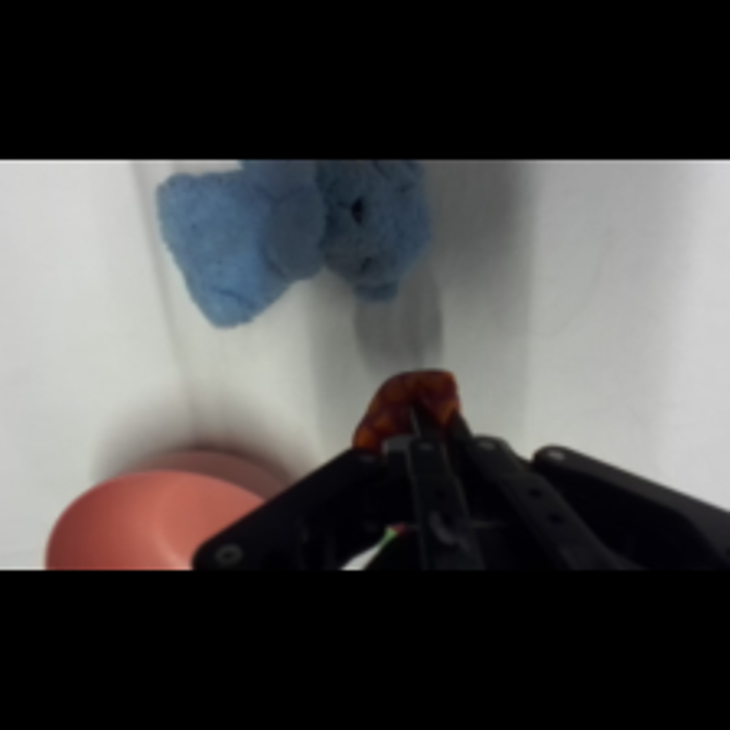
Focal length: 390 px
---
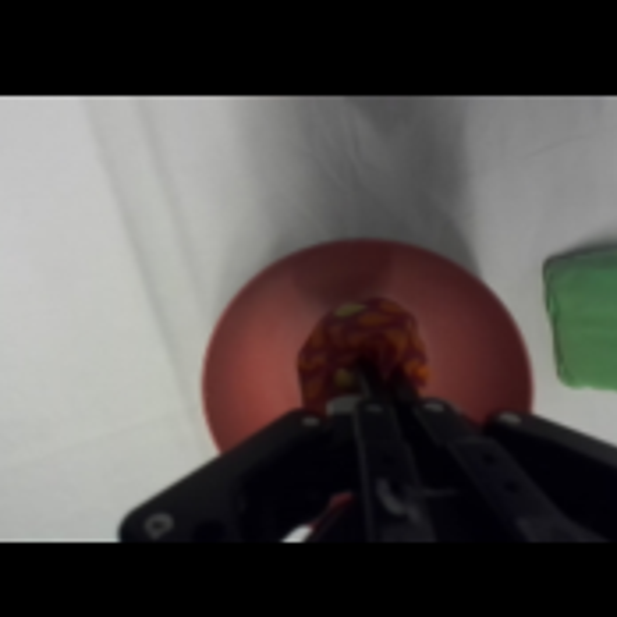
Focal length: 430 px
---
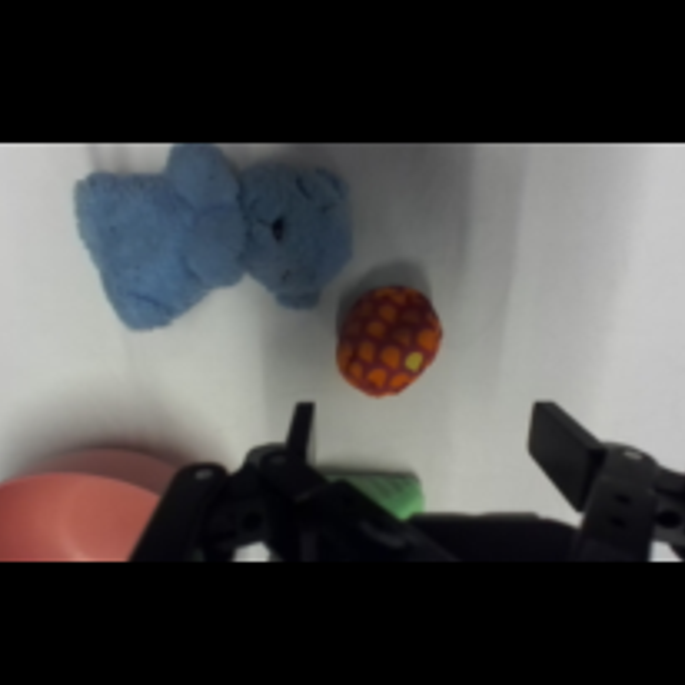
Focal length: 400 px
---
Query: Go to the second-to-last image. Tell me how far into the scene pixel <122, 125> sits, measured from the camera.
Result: 26.6 centimeters.
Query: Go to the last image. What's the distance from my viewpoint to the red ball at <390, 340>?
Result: 21.7 centimeters.
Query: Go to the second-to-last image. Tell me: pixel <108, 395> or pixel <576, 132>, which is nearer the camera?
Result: Pixel <576, 132>.
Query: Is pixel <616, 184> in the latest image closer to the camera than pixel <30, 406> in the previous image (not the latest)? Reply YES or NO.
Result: YES.
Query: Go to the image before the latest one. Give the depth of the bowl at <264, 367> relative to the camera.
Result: 28.2 centimeters.
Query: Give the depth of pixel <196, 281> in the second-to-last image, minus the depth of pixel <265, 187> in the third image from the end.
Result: 10.3 centimeters.
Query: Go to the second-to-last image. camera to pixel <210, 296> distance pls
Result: 28.6 centimeters.
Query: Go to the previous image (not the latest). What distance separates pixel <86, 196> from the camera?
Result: 27.9 centimeters.
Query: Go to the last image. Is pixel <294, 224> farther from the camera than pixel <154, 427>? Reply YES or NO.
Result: NO.
